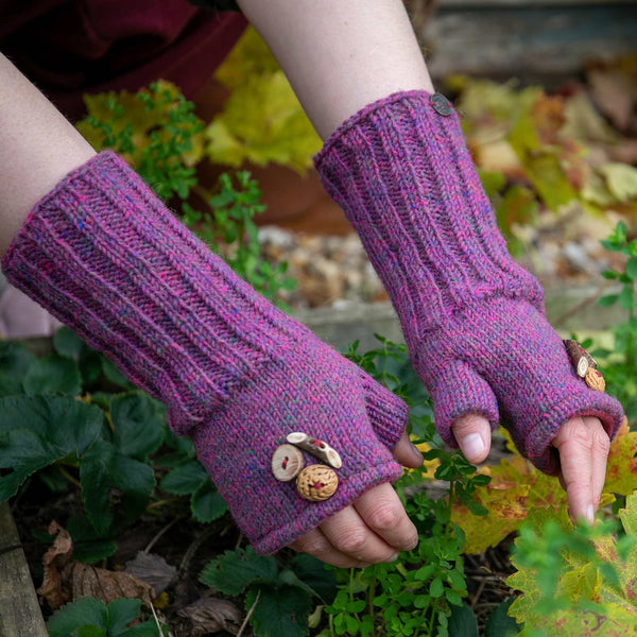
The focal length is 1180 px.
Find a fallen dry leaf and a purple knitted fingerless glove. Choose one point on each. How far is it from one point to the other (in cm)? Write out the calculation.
Fallen dry leaf: at (83, 577), depth ≈ 63.6 cm
Purple knitted fingerless glove: at (455, 276), depth ≈ 60.2 cm
Difference across the image ≈ 25.5 cm
Depth difference = 63.6 − 60.2 = 3.4 cm
Straight-line distance = √(difference across the image² + depth difference²) = √(25.5² + 3.4²) = 25.7 cm
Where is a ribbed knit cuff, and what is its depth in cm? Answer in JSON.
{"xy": [420, 210], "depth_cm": 61.5}
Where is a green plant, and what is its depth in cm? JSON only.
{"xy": [175, 174], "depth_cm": 78.9}
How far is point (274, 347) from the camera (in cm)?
57.2
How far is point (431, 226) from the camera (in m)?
0.61
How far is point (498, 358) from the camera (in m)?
0.58
